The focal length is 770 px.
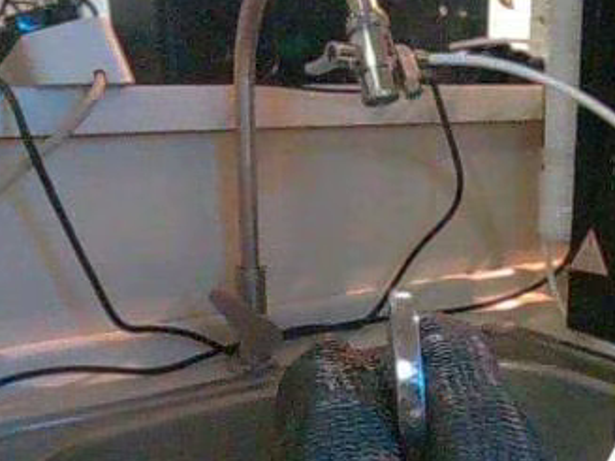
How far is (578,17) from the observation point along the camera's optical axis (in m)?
0.663

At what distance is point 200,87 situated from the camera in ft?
1.988

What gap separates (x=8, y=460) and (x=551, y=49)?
561 mm

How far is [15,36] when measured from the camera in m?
0.548

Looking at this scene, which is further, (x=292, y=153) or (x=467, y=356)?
(x=292, y=153)

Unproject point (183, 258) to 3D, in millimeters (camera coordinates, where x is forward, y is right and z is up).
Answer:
(632, -103, -25)

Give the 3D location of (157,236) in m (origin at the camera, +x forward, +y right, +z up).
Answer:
(0.618, -0.122, -0.006)

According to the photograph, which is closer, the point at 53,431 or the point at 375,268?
the point at 53,431

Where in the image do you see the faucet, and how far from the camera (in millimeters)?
(247, 104), 595 millimeters

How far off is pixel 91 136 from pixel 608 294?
450mm

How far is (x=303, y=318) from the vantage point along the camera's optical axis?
0.701 metres

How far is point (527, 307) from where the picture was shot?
777mm

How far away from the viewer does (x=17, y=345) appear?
0.581 m

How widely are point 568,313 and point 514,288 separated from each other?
0.128 metres

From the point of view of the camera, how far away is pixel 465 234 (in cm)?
78.6

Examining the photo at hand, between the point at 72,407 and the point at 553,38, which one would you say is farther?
the point at 553,38

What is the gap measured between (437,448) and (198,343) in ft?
1.887

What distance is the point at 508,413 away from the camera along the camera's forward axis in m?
0.076
